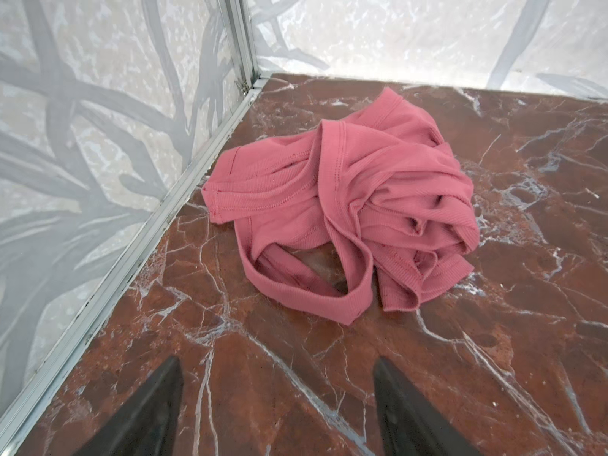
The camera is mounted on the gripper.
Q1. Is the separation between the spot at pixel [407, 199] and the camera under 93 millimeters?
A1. No

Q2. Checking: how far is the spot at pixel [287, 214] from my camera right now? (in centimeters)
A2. 25.4

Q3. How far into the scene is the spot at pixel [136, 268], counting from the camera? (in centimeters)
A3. 24.7

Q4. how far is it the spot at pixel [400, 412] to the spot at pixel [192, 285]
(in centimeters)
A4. 20.6

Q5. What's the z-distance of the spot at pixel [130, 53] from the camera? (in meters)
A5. 0.269

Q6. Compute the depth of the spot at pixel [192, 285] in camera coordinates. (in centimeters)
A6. 23.3

